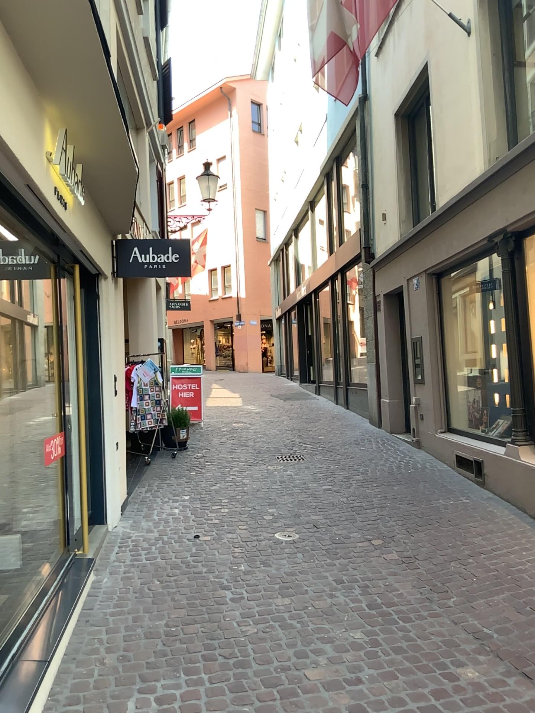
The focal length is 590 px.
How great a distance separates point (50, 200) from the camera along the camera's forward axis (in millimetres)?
3170

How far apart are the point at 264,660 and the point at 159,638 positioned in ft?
2.08

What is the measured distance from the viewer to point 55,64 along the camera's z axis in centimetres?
264

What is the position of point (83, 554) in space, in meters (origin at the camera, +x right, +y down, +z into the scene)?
(-1.36, 1.47, 4.38)

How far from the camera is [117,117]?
3.30 meters

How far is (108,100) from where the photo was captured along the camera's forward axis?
10.0 ft

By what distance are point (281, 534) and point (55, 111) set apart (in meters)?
3.59

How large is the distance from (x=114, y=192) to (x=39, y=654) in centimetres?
310

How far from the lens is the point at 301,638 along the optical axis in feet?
10.9

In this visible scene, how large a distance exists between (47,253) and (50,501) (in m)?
1.78

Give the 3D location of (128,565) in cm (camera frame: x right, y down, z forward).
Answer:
(-103, 155, 437)

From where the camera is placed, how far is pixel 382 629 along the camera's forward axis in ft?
11.3

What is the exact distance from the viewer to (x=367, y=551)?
4.62 meters

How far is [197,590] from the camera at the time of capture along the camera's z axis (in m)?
3.94

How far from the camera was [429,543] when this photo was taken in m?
4.78

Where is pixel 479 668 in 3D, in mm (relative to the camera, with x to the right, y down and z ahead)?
(1083, 1615, 3055)
